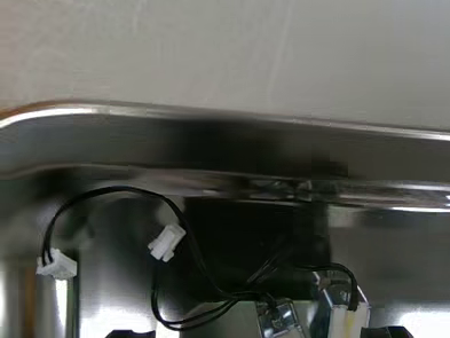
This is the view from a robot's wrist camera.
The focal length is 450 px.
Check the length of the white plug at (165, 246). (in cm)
1.1 centimetres
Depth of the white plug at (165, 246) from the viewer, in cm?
12.0 centimetres
